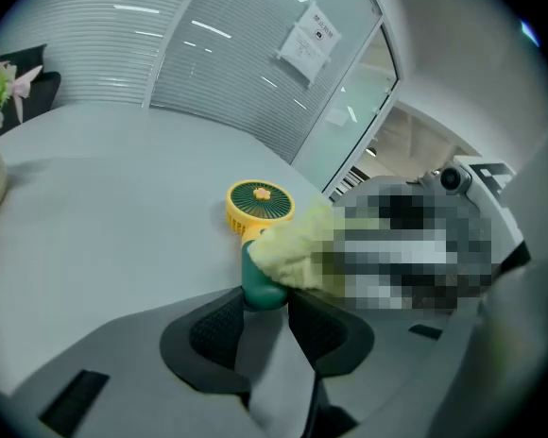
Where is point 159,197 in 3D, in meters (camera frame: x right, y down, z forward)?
(-0.135, -0.026, 0.139)

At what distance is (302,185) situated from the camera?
46.1 cm

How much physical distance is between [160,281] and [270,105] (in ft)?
3.420

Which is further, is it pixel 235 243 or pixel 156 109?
pixel 156 109

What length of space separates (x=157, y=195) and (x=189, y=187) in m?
0.048

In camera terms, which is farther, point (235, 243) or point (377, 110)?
point (377, 110)

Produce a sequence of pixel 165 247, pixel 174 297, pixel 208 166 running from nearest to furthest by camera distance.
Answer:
1. pixel 174 297
2. pixel 165 247
3. pixel 208 166

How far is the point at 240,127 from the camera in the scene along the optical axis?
79.3 cm

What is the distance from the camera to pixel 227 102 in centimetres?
63.9

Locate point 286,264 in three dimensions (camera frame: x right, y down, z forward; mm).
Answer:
(9, 31, 95)

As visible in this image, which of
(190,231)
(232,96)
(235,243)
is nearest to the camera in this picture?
(190,231)

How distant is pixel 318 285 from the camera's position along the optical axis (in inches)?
3.50

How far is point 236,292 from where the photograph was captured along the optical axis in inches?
3.55

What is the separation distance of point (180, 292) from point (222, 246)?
60 mm

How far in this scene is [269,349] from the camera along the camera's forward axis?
0.087 metres

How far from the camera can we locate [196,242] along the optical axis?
0.128 metres

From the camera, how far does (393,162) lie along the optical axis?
8.929 feet

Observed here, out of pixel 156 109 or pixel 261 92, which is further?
pixel 261 92

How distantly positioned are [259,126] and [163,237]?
0.975 meters

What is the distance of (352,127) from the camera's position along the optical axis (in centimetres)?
151.6

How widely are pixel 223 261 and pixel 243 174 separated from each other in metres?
0.221

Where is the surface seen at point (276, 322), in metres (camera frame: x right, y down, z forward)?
(0.003, 0.093, 0.111)

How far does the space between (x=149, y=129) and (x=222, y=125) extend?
0.498 metres
